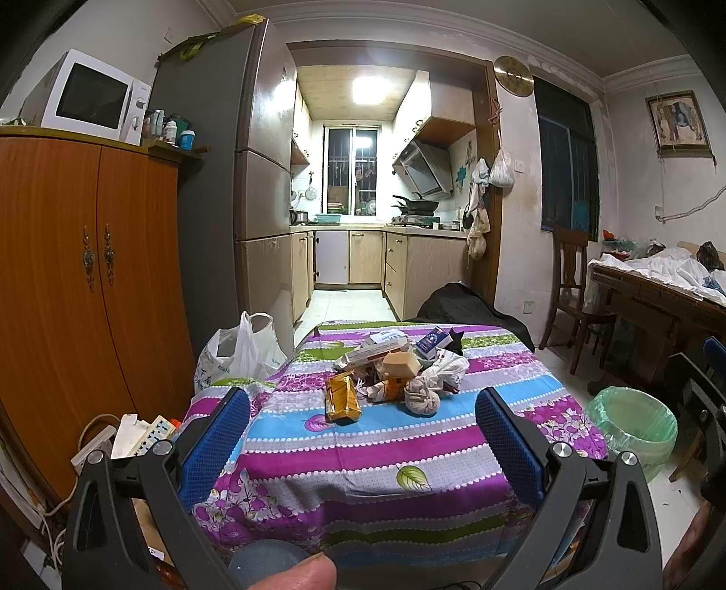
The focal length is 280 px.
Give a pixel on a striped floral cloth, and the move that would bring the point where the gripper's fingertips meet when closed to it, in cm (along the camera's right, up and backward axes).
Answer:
(363,454), offset (0.2, -16.1, -21.3)

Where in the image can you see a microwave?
[91,98]

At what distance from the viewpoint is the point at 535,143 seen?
1.433m

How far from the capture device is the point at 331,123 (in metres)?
3.275

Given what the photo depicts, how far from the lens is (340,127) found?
3.322 meters

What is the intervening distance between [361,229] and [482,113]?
6.699 ft

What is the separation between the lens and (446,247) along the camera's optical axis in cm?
192.1

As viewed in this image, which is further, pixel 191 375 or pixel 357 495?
pixel 191 375

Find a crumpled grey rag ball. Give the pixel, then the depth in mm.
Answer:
[422,400], 419 mm

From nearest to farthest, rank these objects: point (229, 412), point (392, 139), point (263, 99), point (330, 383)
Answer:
point (229, 412) < point (330, 383) < point (263, 99) < point (392, 139)

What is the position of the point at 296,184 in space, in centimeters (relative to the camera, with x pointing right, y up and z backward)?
(-88.3, 171.1, -343.4)

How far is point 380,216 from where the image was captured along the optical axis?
12.186ft

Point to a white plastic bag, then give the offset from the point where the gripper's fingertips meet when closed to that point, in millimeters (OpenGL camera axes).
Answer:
(241,350), offset (-368, -86, -658)

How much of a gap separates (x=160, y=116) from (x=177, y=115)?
0.737ft

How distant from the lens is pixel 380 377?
0.490 metres

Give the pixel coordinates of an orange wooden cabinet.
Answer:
(68,282)

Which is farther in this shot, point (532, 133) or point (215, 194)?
point (532, 133)

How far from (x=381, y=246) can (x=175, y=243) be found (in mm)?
2730

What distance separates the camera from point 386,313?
2.640m

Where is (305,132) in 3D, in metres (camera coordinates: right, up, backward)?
(-0.696, 2.184, -2.879)

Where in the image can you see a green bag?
(633,422)

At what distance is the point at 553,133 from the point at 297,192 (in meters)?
3.115

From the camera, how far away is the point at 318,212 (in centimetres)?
358.6
